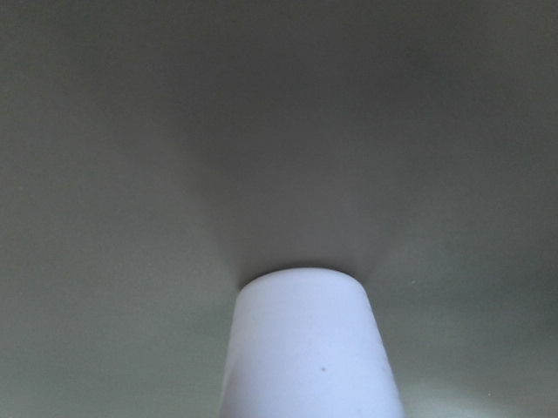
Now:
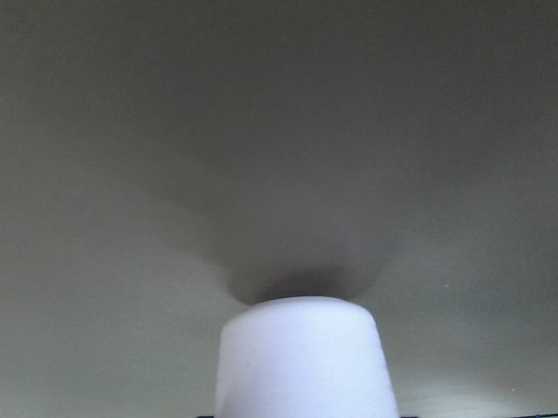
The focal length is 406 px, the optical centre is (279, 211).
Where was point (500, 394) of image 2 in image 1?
[478, 400]
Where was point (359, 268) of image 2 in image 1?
[347, 262]
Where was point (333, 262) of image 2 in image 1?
[325, 256]
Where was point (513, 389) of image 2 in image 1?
[489, 394]
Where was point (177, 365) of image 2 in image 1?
[178, 361]
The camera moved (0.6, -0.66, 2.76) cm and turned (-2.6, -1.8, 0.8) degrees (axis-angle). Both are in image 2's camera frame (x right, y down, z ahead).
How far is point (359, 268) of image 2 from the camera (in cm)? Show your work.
In image 1: (347, 262)
Lens distortion: small
With the camera's turn undone = (347, 262) rotated by (2.6, 1.8, -0.8) degrees = (360, 243)
Disparity in y = 243 - 268 = -25 px
Pixels from centre = 243 - 211 = 32 px
Depth = (focal length * move down - pixels from centre * move ahead) / disparity = (406 * (-0.66) - 32 * 2.76) / (-25) = (-267.96 - 88.32) / (-25) = -356.28 / (-25) = 14.3 cm
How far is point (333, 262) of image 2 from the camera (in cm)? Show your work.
In image 1: (325, 256)
Lens distortion: small
With the camera's turn undone = (325, 256) rotated by (2.6, 1.8, -0.8) degrees = (338, 237)
Disparity in y = 237 - 262 = -25 px
Pixels from centre = 237 - 211 = 26 px
Depth = (focal length * move down - pixels from centre * move ahead) / disparity = (406 * (-0.66) - 26 * 2.76) / (-25) = (-267.96 - 71.76) / (-25) = -339.72 / (-25) = 13.6 cm
